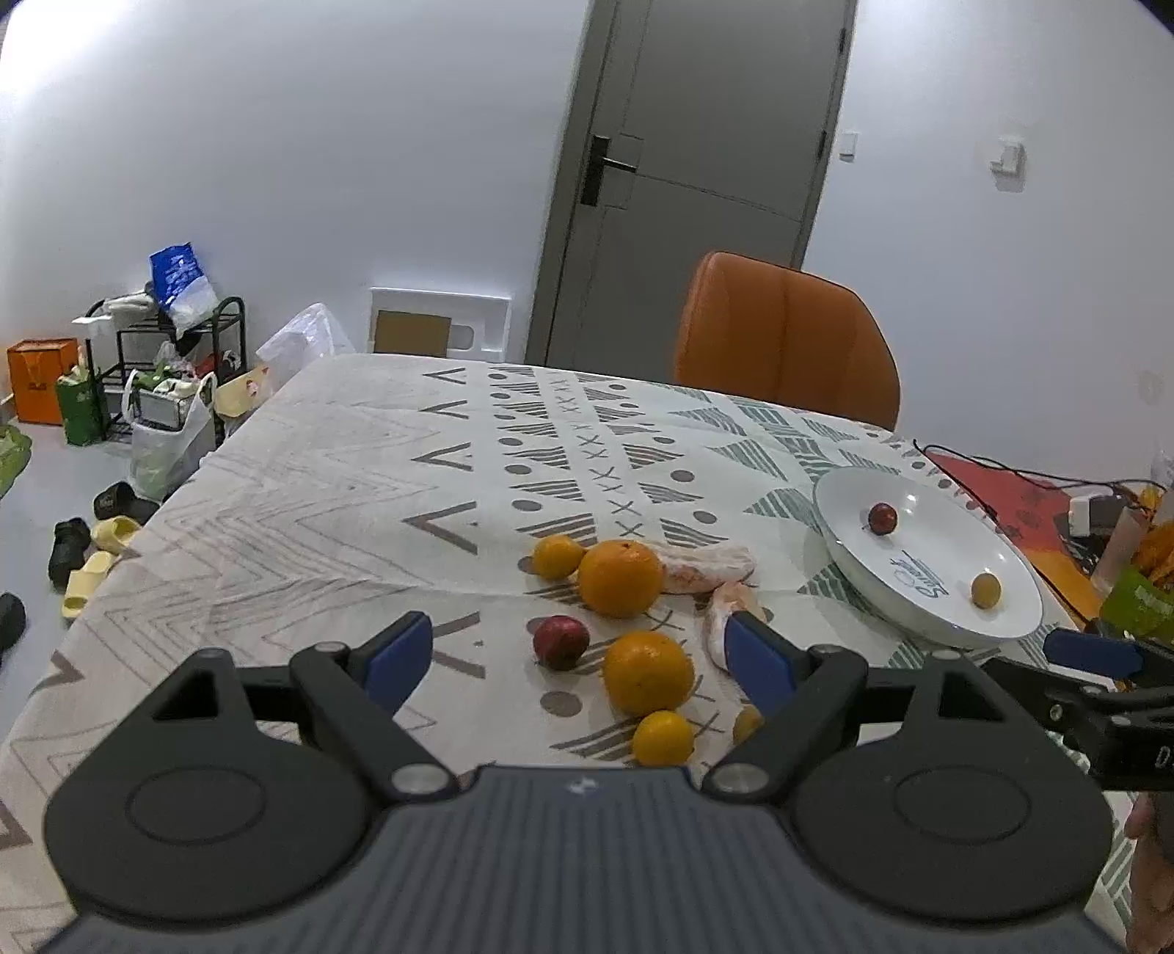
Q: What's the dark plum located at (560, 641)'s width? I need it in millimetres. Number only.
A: 26
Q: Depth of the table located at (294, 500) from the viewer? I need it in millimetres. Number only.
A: 299
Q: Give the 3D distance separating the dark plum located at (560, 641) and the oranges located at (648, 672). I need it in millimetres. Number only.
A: 42
